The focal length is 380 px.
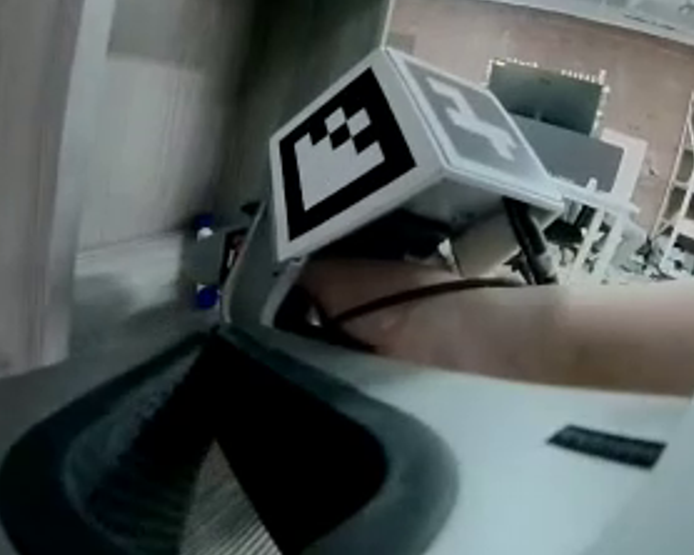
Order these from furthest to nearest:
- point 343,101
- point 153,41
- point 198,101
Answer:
point 198,101 > point 153,41 > point 343,101

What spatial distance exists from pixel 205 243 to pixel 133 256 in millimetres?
110

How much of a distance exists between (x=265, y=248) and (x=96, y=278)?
0.569ft

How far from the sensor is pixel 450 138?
0.116 m

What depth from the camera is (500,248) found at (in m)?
0.171

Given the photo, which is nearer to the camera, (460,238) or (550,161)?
(460,238)

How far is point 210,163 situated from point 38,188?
25.9 centimetres

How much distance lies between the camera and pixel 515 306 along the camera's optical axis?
0.460 ft

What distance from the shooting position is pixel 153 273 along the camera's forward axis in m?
0.279

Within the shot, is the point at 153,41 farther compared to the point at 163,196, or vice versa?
the point at 163,196

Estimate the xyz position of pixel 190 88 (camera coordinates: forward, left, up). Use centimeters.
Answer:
(27.3, 12.7, 15.7)

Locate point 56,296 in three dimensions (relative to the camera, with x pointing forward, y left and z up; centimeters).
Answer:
(11.8, 10.5, -1.5)

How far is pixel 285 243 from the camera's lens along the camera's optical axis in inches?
5.40

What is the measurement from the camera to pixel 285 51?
301 millimetres

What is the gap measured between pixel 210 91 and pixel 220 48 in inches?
1.61

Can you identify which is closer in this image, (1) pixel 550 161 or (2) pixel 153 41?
(2) pixel 153 41

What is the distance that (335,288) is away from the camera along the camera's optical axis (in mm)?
159

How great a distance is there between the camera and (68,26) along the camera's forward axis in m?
0.074

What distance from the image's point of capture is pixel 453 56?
418.7 cm

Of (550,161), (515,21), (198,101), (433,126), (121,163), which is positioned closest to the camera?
(433,126)

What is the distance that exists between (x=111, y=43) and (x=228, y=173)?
188mm

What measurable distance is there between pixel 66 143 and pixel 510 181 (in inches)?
5.77

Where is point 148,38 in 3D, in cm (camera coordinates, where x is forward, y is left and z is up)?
(20.8, 13.7, 16.9)
